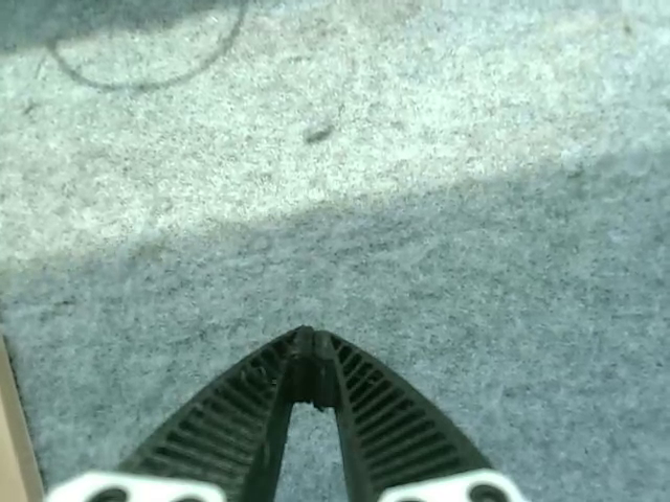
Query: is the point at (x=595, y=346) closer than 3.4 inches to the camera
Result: No.
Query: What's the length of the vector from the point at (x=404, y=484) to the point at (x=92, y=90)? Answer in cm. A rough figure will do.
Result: 20
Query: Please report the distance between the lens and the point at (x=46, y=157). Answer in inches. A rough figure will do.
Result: 8
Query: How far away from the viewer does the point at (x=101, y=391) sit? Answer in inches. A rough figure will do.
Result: 7
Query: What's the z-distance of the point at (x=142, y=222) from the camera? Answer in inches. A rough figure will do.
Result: 7
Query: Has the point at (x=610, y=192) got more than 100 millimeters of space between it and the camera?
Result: Yes.
